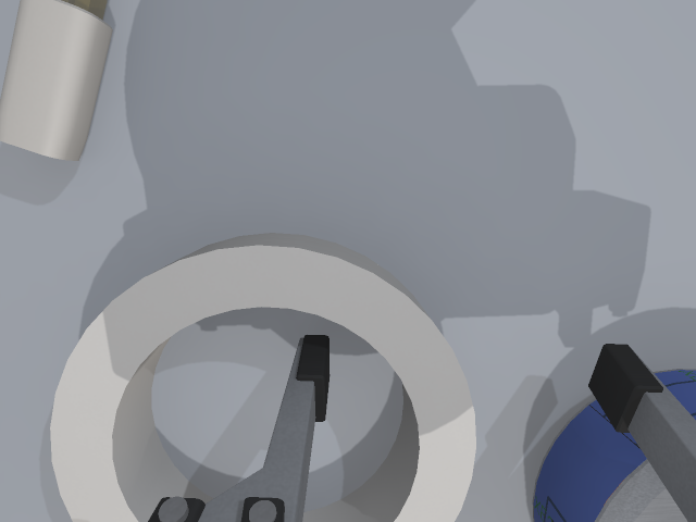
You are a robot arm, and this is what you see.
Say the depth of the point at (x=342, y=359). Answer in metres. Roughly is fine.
around 0.13 metres
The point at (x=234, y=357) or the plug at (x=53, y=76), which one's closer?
the plug at (x=53, y=76)
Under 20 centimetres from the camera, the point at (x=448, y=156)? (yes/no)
yes
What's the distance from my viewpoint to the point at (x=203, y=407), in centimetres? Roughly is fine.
around 13 centimetres
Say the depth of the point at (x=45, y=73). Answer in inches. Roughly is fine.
around 4 inches
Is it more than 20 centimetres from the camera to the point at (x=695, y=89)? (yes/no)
no
